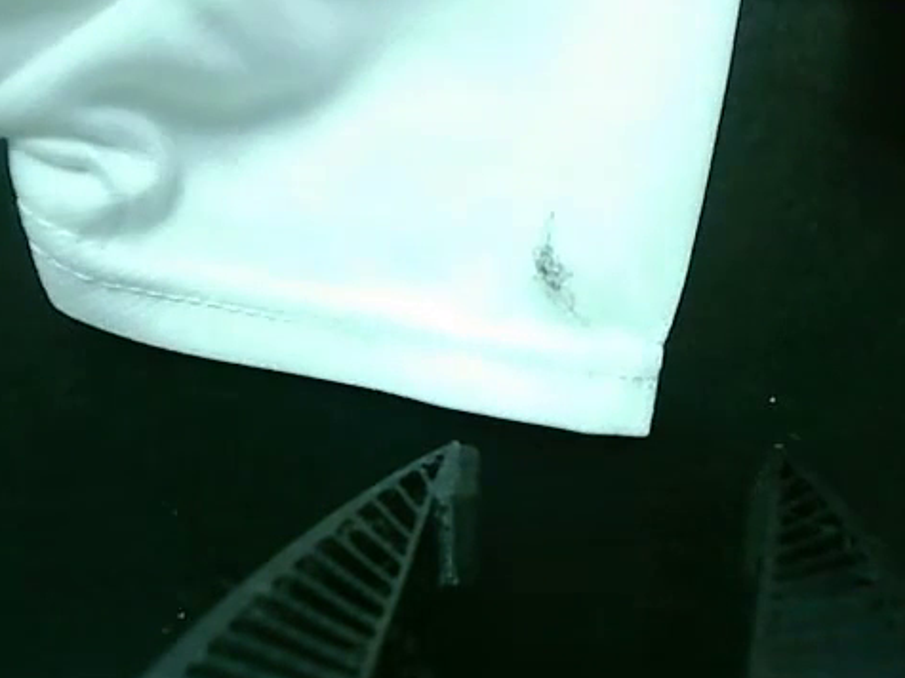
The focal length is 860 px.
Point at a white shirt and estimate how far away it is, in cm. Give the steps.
Location: (380, 122)
Opposite edges: (10, 163), (709, 163)
Size in pixels = 709 - 10 = 699 px
Actual size: about 12.6 cm
Distance from the camera = focal length * actual size / size in pixels = 860 * 12.6 / 699 = 15.5 cm
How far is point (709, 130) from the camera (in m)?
0.153
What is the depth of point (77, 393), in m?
0.167
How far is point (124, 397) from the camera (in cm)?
16.7
